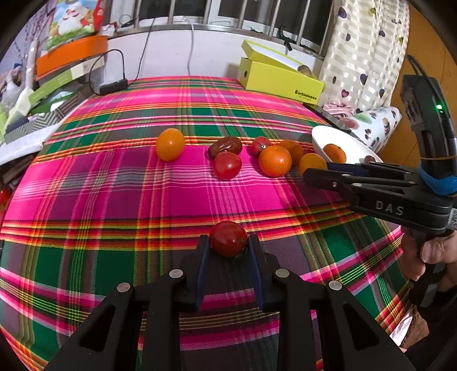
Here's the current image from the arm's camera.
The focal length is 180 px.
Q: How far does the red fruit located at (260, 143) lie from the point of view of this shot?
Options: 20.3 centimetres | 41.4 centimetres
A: 20.3 centimetres
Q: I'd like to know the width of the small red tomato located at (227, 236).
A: 2.6 centimetres.
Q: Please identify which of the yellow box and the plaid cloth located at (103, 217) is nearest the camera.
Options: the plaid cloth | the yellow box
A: the plaid cloth
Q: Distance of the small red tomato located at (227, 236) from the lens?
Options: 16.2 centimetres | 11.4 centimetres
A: 11.4 centimetres
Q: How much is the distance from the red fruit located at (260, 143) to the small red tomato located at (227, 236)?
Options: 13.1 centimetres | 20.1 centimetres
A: 13.1 centimetres
